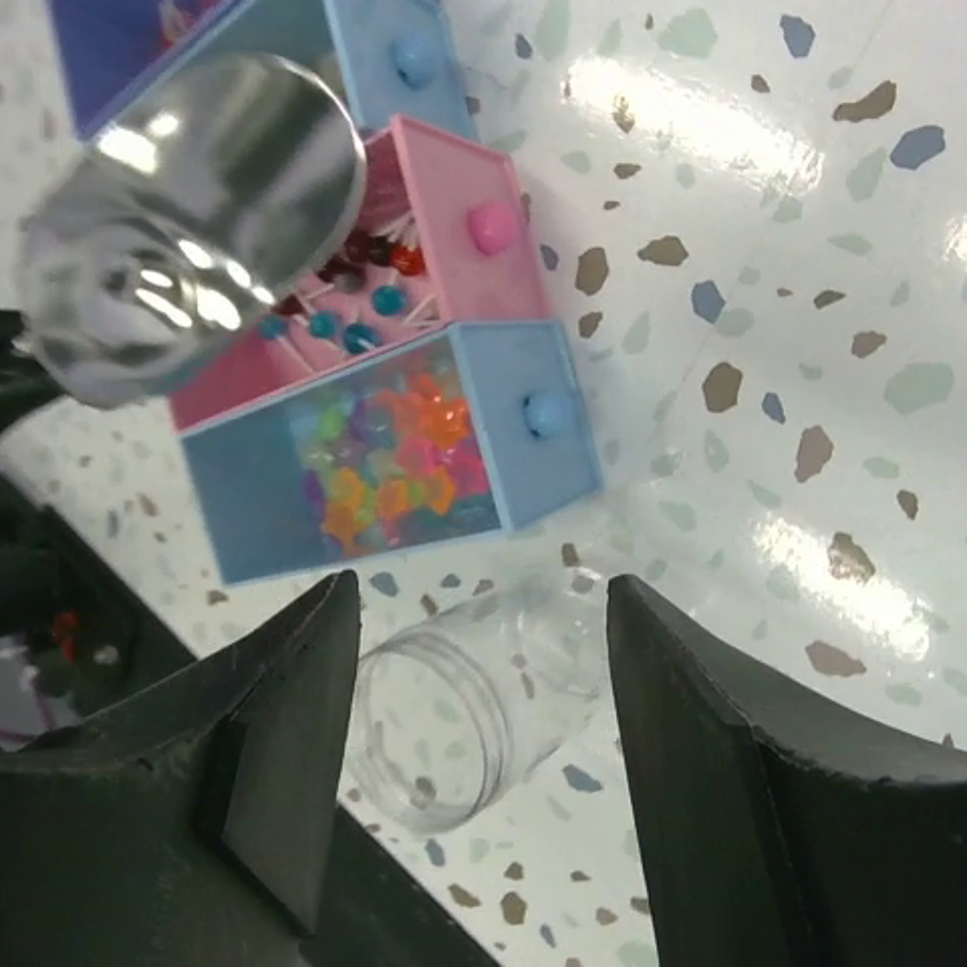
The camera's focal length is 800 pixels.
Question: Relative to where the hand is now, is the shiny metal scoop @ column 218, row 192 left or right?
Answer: Left, that's it.

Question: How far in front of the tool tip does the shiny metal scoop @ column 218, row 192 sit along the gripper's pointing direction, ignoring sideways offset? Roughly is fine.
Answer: 0.09 metres ahead.

